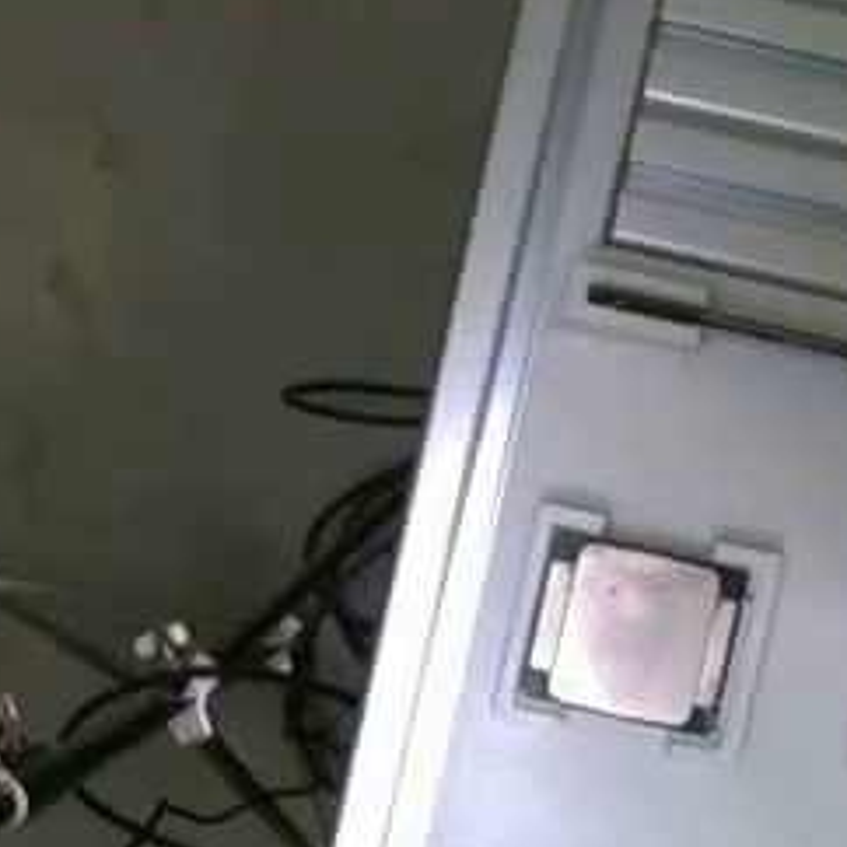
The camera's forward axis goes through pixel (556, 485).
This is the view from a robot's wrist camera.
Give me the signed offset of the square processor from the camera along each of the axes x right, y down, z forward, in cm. (2.0, 3.8, 35.4)
